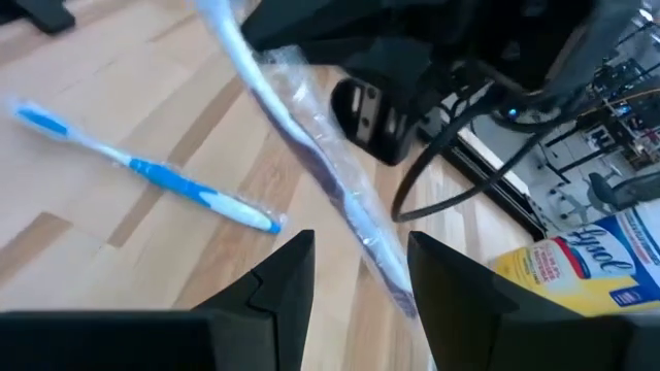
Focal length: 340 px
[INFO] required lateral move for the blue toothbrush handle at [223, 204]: left
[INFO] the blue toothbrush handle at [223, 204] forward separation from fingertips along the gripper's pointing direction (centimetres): 13.2
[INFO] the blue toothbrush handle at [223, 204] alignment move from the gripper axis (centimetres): 9.0 to the left, 4.4 down
